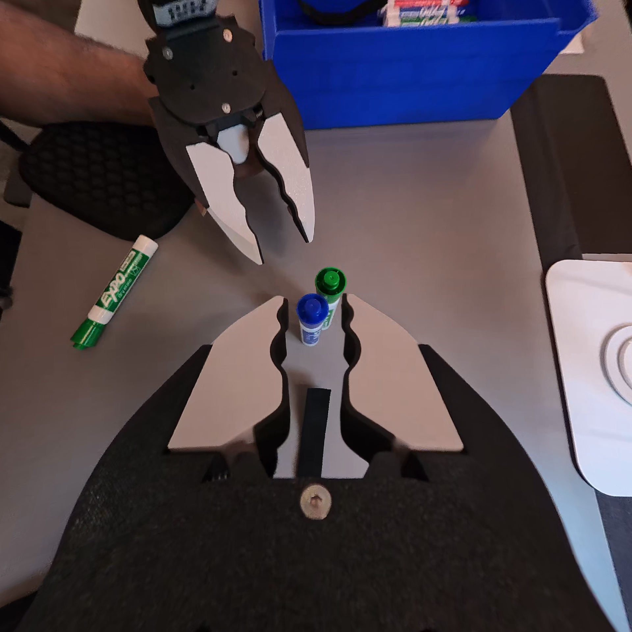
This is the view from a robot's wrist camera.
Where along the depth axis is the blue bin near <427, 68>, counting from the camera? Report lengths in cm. 25.6 cm
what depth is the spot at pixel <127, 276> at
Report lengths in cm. 25.7 cm
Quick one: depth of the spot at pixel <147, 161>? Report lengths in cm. 28.3 cm
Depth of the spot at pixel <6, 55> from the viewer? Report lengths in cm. 24.5 cm
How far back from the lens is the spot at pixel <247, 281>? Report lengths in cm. 27.6 cm
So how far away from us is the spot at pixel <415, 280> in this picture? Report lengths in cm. 28.2 cm
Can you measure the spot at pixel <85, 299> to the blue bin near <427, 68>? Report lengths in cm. 40.6 cm
